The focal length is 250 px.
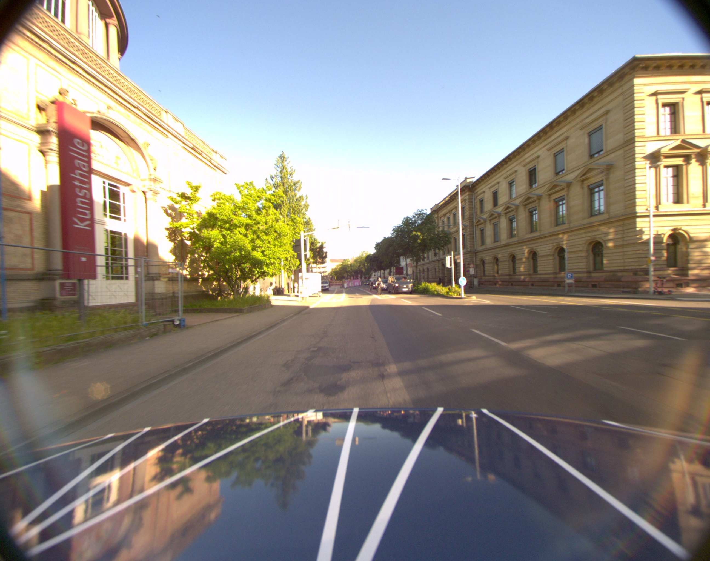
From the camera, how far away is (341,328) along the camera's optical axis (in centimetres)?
875

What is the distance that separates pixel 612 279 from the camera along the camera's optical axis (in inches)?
763

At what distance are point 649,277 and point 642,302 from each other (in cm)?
385

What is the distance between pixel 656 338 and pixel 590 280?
64.1 feet

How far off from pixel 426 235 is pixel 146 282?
935 inches

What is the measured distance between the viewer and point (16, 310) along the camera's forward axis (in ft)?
24.1

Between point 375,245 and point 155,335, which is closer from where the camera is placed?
point 155,335

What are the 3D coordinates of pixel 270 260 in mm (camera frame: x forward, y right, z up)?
(13861, -4761, 1236)

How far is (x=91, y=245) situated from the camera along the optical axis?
21.1 ft

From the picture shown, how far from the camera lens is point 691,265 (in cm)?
1769

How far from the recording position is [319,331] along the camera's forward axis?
881 centimetres

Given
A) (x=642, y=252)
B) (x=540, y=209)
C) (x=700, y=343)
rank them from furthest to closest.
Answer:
1. (x=540, y=209)
2. (x=642, y=252)
3. (x=700, y=343)

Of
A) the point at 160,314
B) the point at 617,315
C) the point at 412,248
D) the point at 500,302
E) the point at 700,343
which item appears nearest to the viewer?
the point at 700,343

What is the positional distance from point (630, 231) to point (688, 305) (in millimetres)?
8040

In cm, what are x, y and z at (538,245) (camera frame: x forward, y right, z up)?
(2693, 1971, 403)

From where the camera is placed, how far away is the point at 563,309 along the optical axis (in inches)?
454

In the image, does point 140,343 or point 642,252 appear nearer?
point 140,343

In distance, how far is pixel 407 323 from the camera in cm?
921

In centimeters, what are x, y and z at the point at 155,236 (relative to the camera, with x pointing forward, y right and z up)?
(1173, -945, 218)

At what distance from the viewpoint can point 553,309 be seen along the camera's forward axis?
462 inches

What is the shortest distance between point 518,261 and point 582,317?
78.7 ft

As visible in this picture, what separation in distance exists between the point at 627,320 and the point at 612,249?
15.9 m

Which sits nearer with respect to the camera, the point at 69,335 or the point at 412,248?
the point at 69,335
